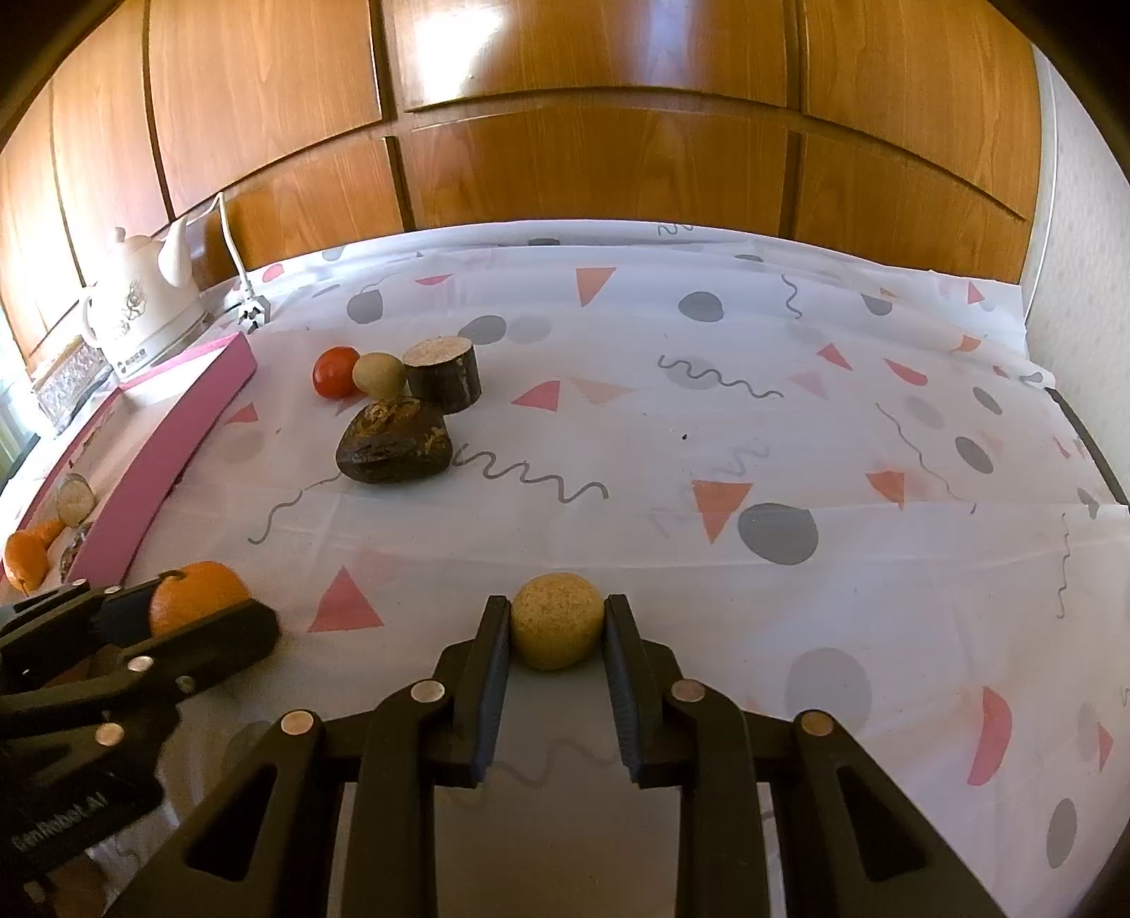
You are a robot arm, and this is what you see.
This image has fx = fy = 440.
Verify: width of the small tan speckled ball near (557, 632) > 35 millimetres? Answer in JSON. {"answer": false}
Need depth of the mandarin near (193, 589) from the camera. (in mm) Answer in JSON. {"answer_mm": 93}
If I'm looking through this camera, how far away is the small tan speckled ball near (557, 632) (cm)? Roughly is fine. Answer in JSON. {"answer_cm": 10}
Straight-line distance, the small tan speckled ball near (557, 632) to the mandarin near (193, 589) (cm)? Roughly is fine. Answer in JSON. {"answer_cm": 11}
